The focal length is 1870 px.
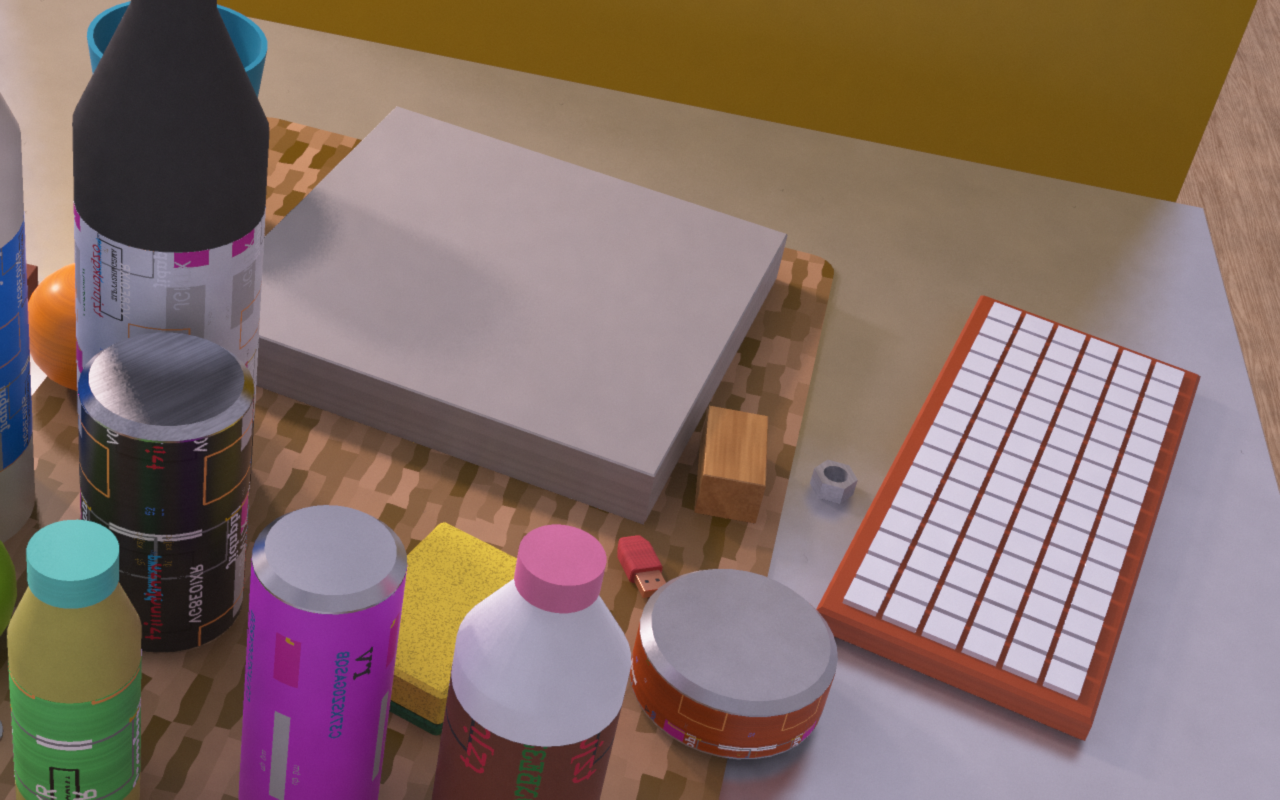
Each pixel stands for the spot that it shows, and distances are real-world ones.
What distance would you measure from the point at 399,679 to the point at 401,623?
29 millimetres

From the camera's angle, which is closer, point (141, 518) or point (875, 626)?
point (141, 518)

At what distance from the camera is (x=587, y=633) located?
0.640 metres

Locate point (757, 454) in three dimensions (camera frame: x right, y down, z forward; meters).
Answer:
(0.056, 0.026, 0.901)

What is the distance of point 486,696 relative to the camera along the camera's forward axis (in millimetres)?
641

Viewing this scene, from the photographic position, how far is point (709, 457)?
893 mm

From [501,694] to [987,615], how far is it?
297mm

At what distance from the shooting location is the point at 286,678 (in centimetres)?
64.8

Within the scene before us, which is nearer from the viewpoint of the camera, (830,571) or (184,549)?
(184,549)

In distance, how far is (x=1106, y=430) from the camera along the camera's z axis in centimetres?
98.2

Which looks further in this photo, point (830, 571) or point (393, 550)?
point (830, 571)

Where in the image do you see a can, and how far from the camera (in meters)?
(732, 663), 0.773 meters

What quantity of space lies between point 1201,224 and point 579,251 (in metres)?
0.446

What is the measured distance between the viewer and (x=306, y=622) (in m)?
0.629

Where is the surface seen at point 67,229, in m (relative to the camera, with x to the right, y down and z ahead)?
(-0.304, -0.091, 0.996)

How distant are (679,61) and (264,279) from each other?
1.518 feet

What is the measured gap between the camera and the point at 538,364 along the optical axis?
0.917 metres

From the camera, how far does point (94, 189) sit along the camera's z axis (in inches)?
28.64
